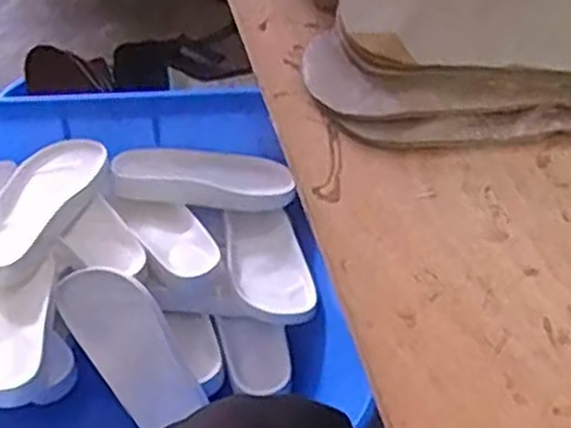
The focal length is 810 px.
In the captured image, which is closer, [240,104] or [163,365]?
[163,365]

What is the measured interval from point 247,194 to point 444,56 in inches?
21.88

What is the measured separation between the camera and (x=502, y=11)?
507mm

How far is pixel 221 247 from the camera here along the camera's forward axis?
1.004m

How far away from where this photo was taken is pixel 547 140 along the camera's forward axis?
1.618ft

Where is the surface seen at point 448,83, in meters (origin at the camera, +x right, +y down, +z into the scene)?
(0.098, -0.079, 0.499)

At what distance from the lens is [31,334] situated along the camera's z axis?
847 millimetres

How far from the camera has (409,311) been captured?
0.421 metres

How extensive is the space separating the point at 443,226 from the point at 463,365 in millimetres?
84

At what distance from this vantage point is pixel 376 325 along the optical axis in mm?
414

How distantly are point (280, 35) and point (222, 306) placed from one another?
1.567 ft

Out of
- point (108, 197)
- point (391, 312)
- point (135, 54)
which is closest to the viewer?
point (391, 312)

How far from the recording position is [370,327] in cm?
41.3

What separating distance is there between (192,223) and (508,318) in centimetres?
62.2

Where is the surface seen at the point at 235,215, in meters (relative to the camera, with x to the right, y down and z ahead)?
(-0.064, 0.002, 1.037)

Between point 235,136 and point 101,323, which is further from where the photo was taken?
point 235,136

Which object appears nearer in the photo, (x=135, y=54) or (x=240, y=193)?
(x=240, y=193)

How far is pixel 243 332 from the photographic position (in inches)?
37.62

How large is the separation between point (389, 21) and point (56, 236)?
55.0cm

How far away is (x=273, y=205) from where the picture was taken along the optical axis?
1033mm

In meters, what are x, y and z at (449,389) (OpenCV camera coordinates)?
(0.079, 0.085, 0.397)

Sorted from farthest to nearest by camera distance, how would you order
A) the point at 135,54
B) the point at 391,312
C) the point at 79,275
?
the point at 135,54 → the point at 79,275 → the point at 391,312

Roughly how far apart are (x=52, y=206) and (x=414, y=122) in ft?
1.936
